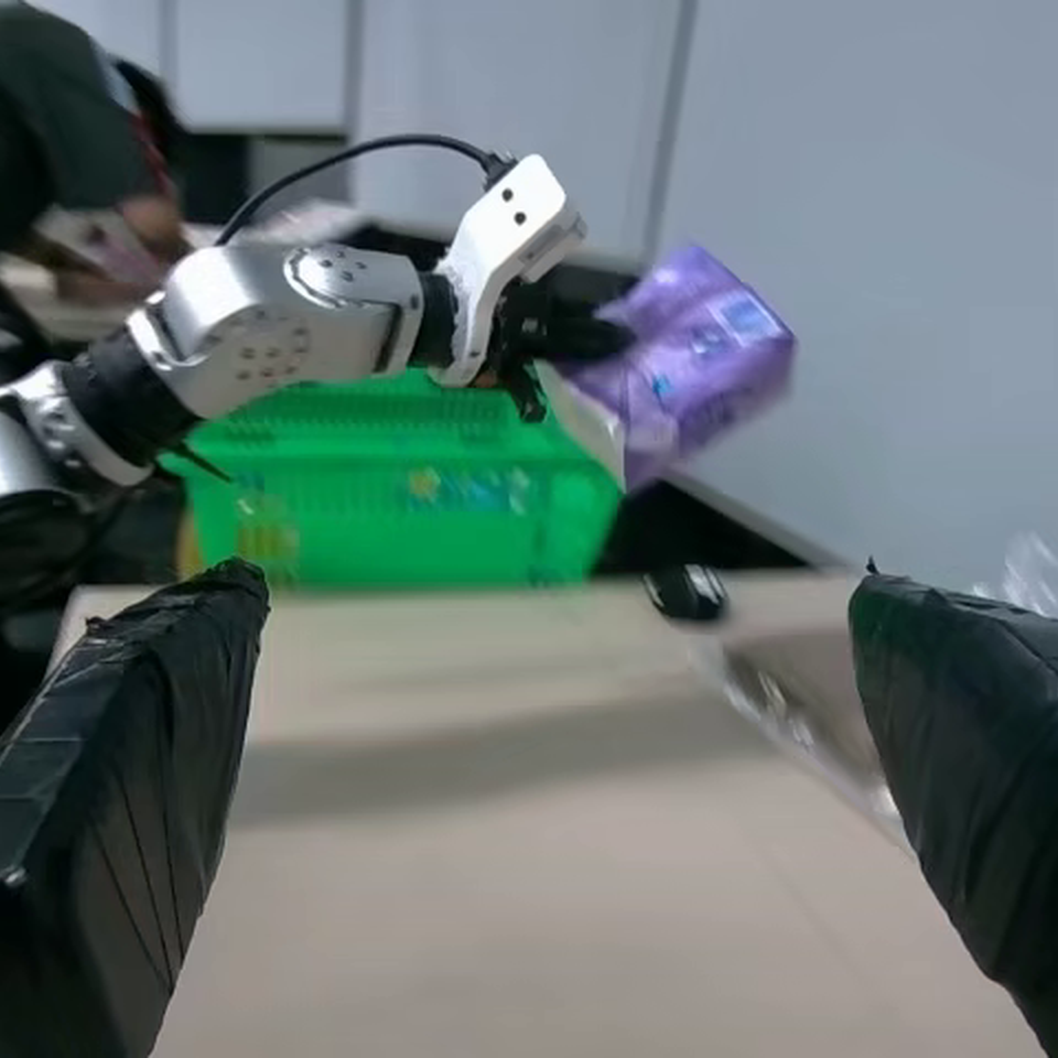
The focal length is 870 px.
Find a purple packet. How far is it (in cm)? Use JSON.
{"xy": [708, 358], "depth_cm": 43.2}
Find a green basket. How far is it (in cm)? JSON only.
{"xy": [384, 483], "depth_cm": 66.6}
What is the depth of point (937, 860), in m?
0.082
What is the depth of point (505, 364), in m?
0.435
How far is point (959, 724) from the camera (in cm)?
7.8
